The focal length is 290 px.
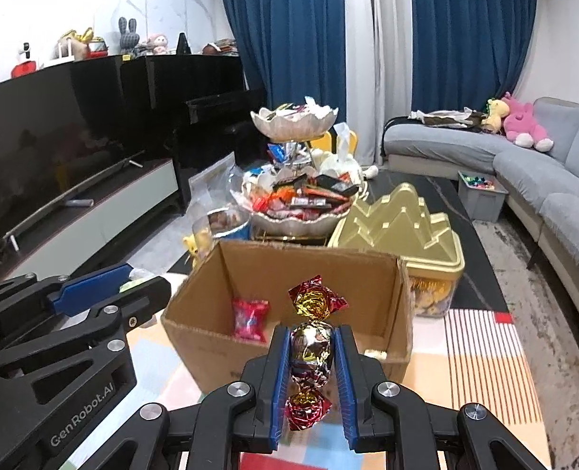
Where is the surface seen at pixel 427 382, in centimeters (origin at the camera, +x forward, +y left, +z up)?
(31.1, -17.6, -19.0)

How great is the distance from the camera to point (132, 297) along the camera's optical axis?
12.4 cm

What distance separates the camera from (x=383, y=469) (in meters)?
0.222

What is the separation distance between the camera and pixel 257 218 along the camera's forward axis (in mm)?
524

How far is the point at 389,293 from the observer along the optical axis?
33.5 centimetres

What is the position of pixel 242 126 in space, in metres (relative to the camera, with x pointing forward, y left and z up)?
(2.052, 0.358, 0.811)

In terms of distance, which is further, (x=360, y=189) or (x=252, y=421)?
(x=360, y=189)

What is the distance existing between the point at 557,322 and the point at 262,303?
3.716 ft

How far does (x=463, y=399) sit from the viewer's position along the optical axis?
0.276m

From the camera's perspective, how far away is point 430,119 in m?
1.748

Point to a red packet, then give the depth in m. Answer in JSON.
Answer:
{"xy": [251, 318], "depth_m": 0.384}

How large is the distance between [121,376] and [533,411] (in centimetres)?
44.0

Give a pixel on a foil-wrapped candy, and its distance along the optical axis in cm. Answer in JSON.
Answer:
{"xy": [311, 348], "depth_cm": 10.4}

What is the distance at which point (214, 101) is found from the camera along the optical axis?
1.779 meters

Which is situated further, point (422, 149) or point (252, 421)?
point (422, 149)

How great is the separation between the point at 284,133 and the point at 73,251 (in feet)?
3.603

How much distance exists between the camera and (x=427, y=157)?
1673 mm

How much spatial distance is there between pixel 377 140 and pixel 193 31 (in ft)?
6.533
